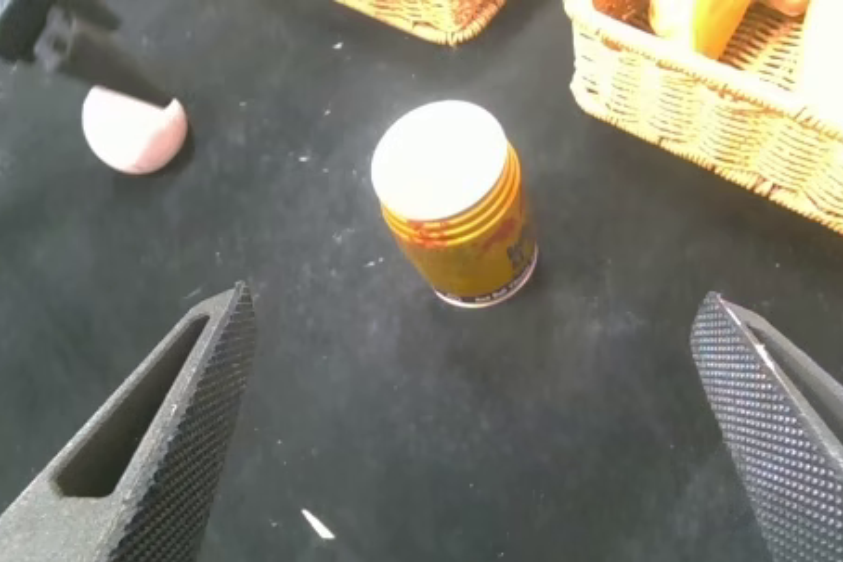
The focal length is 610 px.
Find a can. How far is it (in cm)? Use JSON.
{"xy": [446, 173], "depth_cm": 25.4}
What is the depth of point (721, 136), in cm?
29.0
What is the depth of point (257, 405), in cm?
34.8
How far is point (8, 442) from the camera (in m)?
0.39
